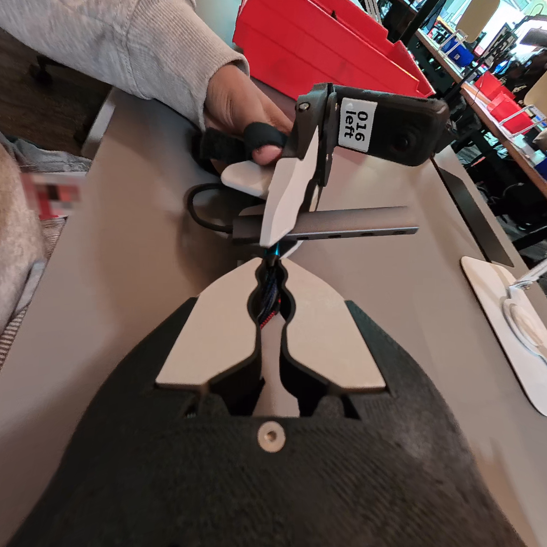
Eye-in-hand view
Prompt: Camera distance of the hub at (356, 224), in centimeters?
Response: approximately 14.6 centimeters

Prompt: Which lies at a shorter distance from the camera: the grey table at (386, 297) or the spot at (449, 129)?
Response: the grey table at (386, 297)

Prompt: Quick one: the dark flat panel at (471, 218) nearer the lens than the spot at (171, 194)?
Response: no

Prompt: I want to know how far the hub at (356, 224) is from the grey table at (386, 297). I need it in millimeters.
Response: approximately 146 millimeters

